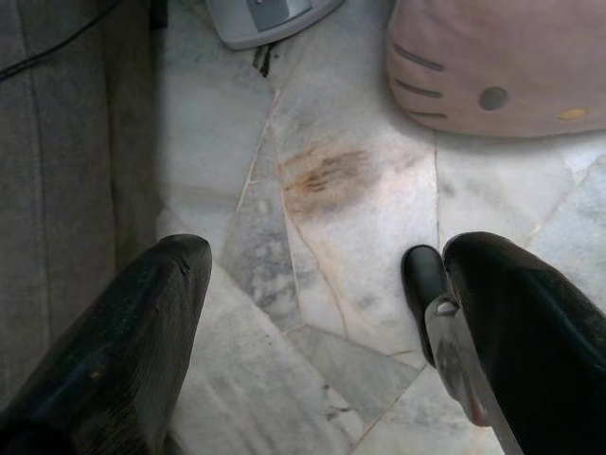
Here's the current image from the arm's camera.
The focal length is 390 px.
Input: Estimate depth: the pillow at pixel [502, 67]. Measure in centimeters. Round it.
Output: 42 cm
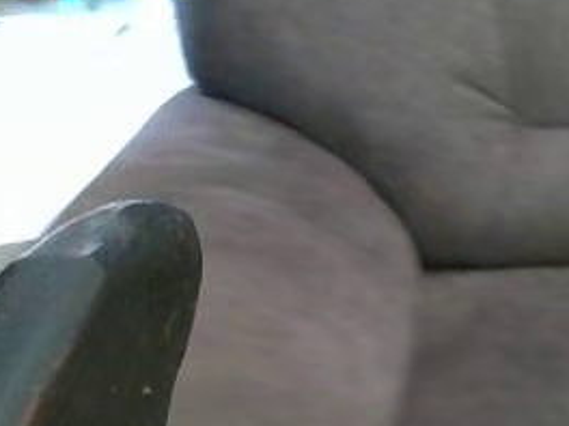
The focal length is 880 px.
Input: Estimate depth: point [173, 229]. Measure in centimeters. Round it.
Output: 10 cm
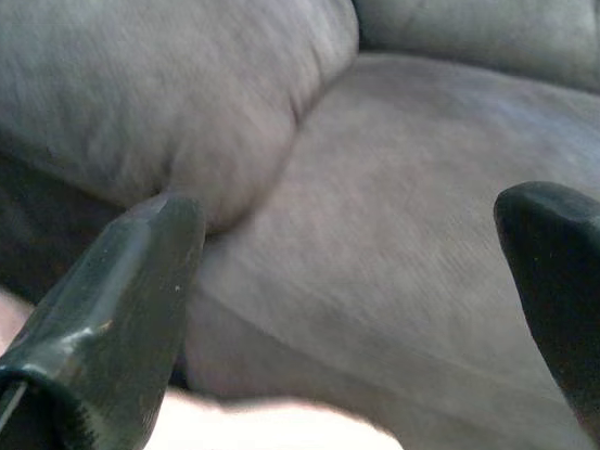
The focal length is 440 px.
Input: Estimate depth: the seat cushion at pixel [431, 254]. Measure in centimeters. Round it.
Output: 30 cm
